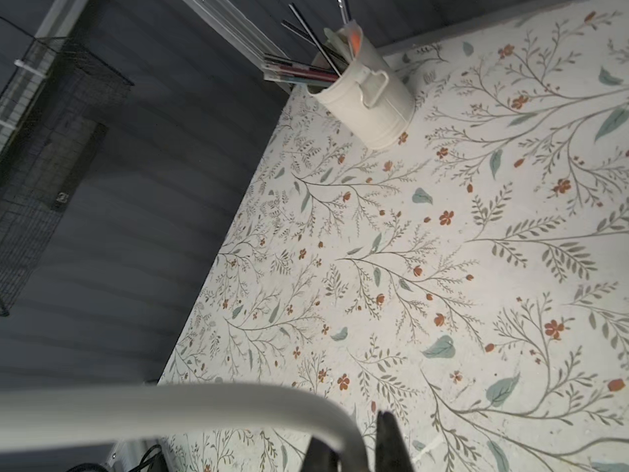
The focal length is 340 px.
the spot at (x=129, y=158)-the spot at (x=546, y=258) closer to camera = the spot at (x=546, y=258)
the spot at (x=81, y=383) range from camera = 0.714 m
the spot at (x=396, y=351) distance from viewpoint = 0.327 m
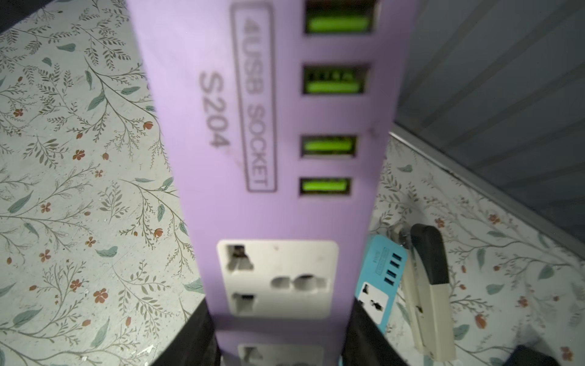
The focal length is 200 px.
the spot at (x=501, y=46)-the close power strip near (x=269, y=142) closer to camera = the close power strip near (x=269, y=142)
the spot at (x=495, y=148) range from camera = 0.313 m
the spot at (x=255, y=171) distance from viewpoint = 0.047 m
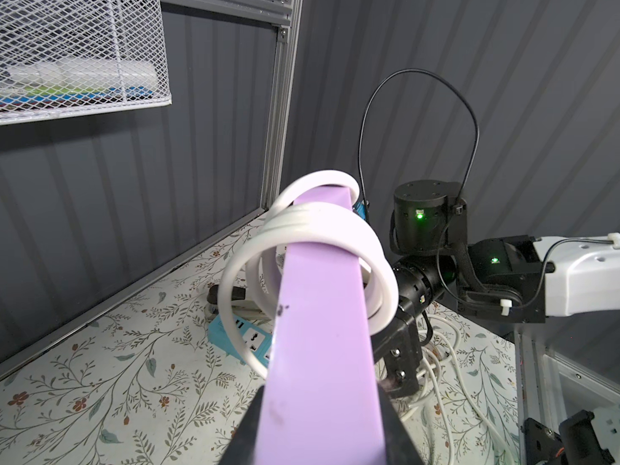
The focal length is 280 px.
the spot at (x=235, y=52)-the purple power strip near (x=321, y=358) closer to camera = the purple power strip near (x=321, y=358)
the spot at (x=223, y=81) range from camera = 0.571 m
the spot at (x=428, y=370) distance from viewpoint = 0.509 m
